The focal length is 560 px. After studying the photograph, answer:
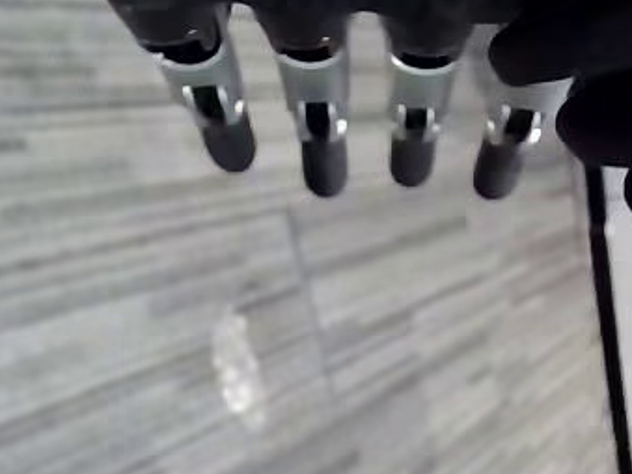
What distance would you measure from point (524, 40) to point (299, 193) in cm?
77.0

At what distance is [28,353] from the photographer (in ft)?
1.937

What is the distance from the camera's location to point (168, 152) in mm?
717

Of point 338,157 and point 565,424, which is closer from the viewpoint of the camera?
point 338,157

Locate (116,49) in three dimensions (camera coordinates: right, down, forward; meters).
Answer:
(-0.221, -0.204, 0.694)

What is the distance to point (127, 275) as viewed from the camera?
26.17 inches

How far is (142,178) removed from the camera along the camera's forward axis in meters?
0.693

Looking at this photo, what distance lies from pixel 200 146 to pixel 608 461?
4.630ft

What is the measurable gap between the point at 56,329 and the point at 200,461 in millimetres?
235

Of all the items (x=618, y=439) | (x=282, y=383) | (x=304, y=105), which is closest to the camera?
(x=304, y=105)

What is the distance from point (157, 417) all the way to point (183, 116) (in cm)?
36.5

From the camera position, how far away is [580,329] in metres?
1.397

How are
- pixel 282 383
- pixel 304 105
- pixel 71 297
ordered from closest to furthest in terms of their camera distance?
pixel 304 105, pixel 71 297, pixel 282 383

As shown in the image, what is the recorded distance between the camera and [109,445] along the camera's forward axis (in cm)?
62.4

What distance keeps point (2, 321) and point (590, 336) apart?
1351 mm

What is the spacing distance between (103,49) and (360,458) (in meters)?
0.654

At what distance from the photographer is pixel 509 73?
7.8 cm

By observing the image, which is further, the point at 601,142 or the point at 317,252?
the point at 317,252

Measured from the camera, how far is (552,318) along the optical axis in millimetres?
1308

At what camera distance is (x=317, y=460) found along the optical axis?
80.4 centimetres

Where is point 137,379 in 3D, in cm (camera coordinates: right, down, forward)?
(-20.7, 16.6, 65.3)

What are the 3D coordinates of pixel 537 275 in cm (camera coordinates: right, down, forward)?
(51.4, 8.8, 127.4)

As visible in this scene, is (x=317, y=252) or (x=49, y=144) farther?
(x=317, y=252)
